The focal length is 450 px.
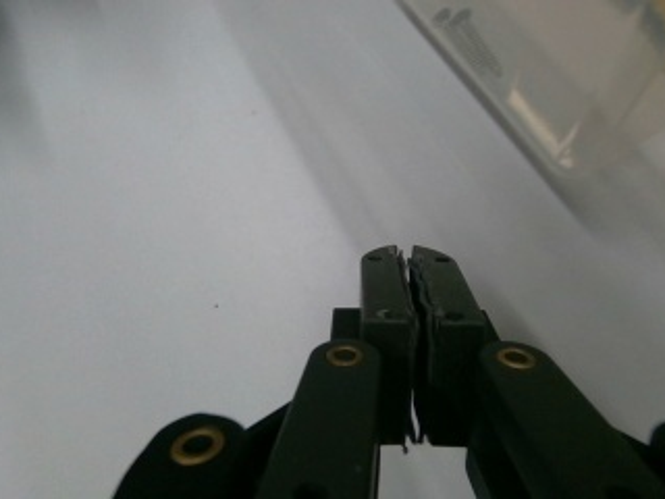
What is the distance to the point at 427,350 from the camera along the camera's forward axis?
0.254ft

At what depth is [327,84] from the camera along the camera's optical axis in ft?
0.559

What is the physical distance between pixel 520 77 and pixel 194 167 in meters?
0.122

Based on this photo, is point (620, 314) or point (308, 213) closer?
point (620, 314)

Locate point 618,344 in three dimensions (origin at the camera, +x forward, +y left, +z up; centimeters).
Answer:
(12.3, -8.1, -2.7)

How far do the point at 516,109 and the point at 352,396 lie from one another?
5.14 inches

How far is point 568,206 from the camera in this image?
0.455 feet

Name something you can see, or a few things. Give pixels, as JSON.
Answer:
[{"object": "clear plastic drawer", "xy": [584, 71]}]

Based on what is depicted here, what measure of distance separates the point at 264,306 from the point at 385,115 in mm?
79

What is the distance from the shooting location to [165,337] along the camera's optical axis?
145 millimetres

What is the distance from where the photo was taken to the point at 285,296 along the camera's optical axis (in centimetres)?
14.4

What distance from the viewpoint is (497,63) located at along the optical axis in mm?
162

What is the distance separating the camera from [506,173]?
0.146 m

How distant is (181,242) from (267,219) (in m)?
0.030

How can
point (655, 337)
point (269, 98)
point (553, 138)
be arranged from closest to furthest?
point (655, 337)
point (553, 138)
point (269, 98)

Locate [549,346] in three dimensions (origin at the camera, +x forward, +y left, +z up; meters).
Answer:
(0.126, -0.062, -0.028)

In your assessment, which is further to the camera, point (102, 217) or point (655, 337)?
point (102, 217)

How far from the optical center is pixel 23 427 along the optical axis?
14.3cm
